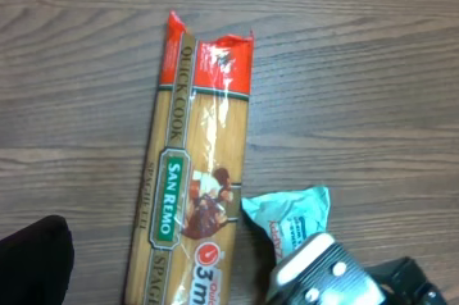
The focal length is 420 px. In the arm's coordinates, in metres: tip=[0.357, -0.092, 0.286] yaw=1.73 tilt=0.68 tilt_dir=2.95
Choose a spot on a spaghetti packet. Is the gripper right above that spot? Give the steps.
Spaghetti packet: at (177, 282)
Spot straight below the gripper: (196, 188)
Offset right in the picture: about -0.012 m
Offset up in the picture: about -0.073 m
Picture right, in the arm's axes = (cos(yaw), sin(yaw)) = (cos(1.73), sin(1.73)) = (-0.159, 0.987)
Picture up, in the arm's axes = (-sin(yaw), cos(yaw)) = (-0.987, -0.159)
Move = offset right * picture right + offset up * picture up = -0.012 * (-0.159, 0.987) + (-0.073) * (-0.987, -0.159) = (0.074, 0.000) m
Target = tip + move = (0.357, -0.092) + (0.074, 0.000) = (0.431, -0.092) m
Length of the move = sqrt(0.074^2 + 0.000^2) = 0.074 m
Lined up (within 0.02 m)? 0.074 >= 0.02, so no
